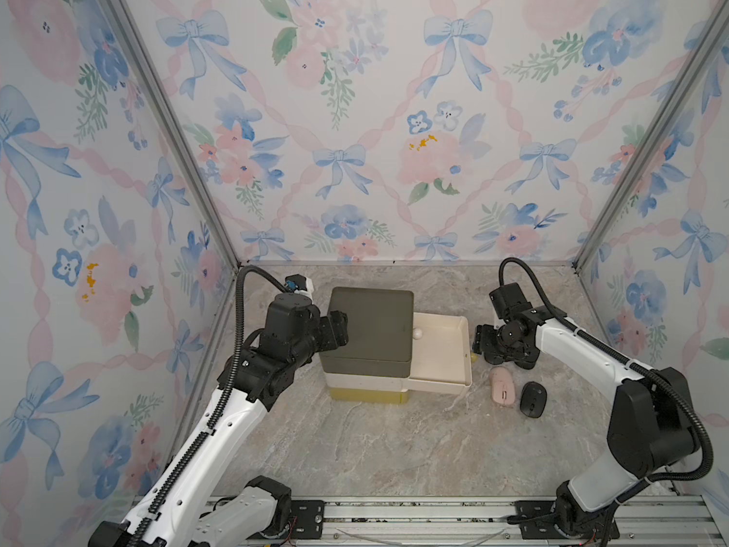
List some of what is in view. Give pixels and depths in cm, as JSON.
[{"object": "aluminium base rail", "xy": [650, 522], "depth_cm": 76.9}]
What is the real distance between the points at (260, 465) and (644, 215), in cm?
116.6
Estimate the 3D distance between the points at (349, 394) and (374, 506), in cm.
25.9
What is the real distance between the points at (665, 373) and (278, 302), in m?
0.545
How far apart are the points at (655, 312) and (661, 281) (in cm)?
8.0
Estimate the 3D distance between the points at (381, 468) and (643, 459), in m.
0.532
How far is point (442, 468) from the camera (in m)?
0.828
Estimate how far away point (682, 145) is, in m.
0.849
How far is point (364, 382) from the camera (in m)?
0.853
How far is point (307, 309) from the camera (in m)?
0.548
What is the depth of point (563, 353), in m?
0.591
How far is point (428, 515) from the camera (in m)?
0.771
